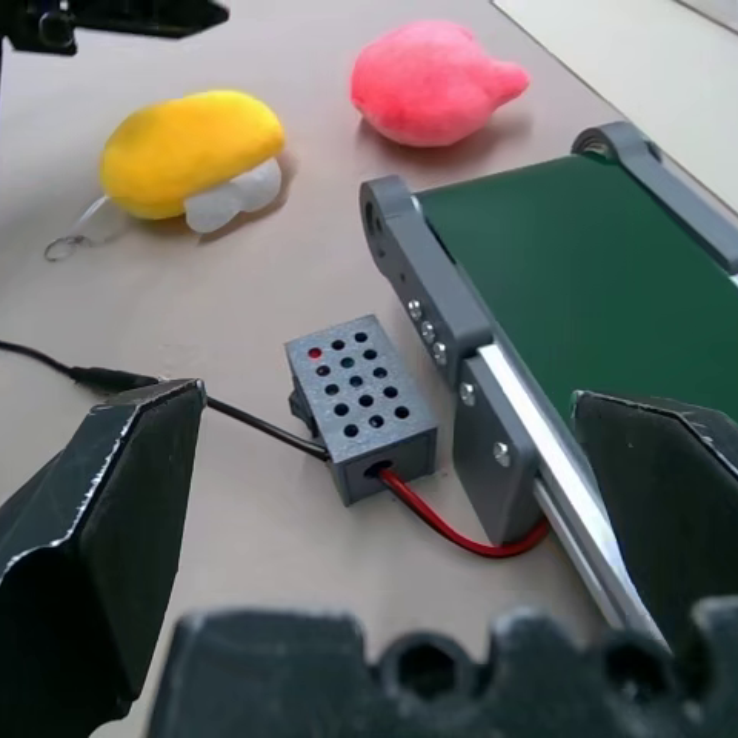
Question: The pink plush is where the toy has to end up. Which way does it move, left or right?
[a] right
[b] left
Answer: [a]

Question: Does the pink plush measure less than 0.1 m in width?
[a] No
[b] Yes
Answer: [b]

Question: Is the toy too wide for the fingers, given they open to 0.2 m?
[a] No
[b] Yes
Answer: [a]

